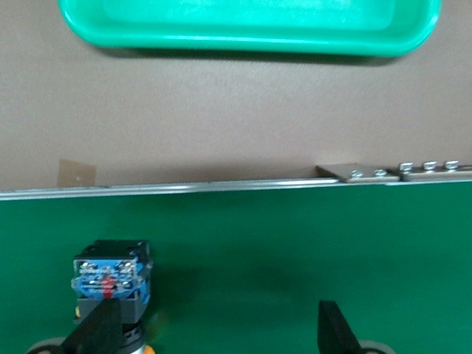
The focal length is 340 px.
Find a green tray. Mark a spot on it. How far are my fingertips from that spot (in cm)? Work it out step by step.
Where the fingertips would meet: pixel (222, 309), depth ≈ 16.4 cm
Green tray: pixel (380, 16), depth ≈ 24.3 cm
Ahead = object depth - fingertip depth = 24.3 - 16.4 = 7.9 cm
Right of the fingertips ≈ 11.0 cm
Down from the fingertips ≈ -18.4 cm
Straight-line distance = √(ahead² + right² + down²) = √(7.9² + 11.0² + (-18.4)²) = 22.8 cm
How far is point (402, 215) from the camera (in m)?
0.20
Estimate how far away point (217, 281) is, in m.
0.21
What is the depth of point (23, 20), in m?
0.24
